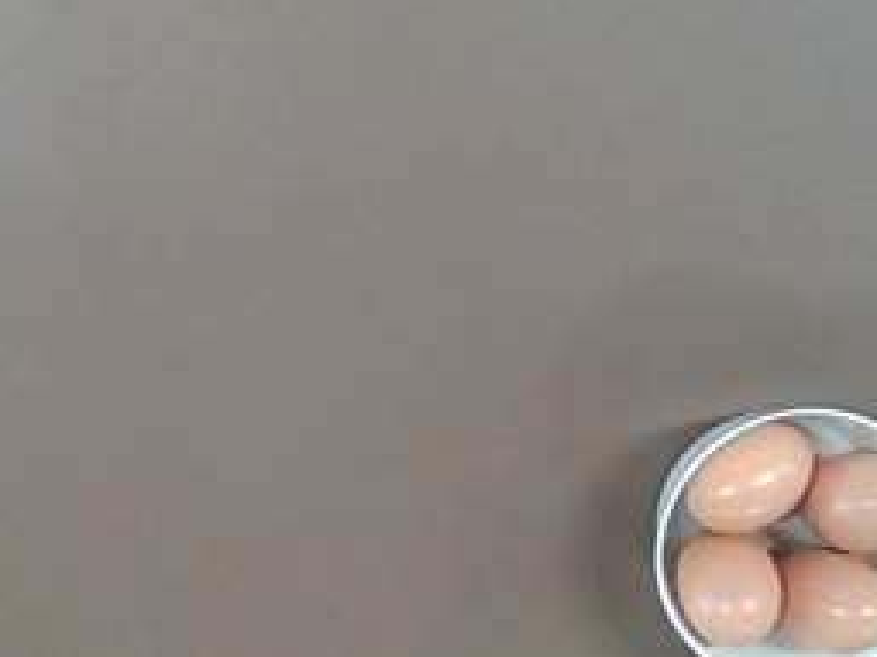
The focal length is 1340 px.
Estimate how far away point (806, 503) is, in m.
0.547
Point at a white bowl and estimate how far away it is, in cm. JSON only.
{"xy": [837, 431], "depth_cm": 55.0}
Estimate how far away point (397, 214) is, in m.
0.549
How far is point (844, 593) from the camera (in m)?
0.528
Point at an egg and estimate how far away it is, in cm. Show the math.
Position in the image: (754, 476)
Edge pixels: (707, 527), (804, 430)
Apparent size = √((804 − 707)² + (527 − 430)²) = 137 px
True size ≈ 5.7 cm
Distance from the camera = focal length × true size / apparent size = 1340 × 5.7 / 137 = 55.8 cm
